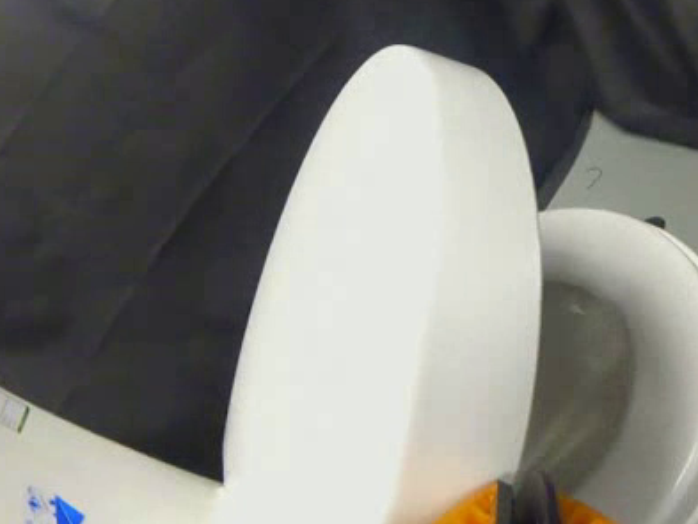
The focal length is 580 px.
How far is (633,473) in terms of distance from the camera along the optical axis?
234mm

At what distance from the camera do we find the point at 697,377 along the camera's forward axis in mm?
234

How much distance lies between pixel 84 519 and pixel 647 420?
388mm

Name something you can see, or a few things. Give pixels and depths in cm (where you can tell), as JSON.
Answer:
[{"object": "toilet lid", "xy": [384, 336]}, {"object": "open bowl", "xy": [579, 372]}, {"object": "seat", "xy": [686, 372], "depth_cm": 24.1}]

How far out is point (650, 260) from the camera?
30.6cm

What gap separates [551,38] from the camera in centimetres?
106.8

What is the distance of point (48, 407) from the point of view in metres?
0.97

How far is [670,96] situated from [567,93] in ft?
0.74

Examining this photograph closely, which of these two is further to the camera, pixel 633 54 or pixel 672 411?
pixel 633 54

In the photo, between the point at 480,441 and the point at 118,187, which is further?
the point at 118,187

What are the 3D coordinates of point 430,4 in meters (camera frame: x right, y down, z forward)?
(0.125, -0.566, 1.016)

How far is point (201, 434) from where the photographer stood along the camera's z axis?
1.07 m

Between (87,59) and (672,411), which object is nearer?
(672,411)

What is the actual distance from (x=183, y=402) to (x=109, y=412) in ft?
0.51

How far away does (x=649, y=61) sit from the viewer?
970 millimetres

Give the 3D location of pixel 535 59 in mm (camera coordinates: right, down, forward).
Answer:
(362, -484, 1090)

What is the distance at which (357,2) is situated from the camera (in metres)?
0.98

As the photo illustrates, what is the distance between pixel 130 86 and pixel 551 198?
84.4 centimetres
